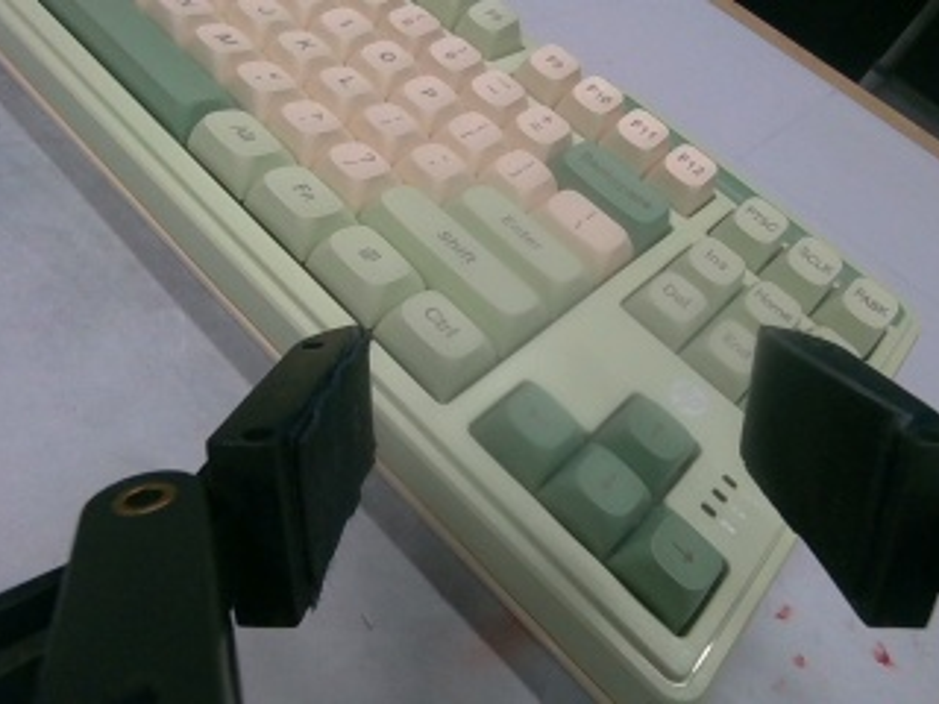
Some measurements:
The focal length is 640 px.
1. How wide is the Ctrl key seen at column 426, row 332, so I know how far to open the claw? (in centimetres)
2.1
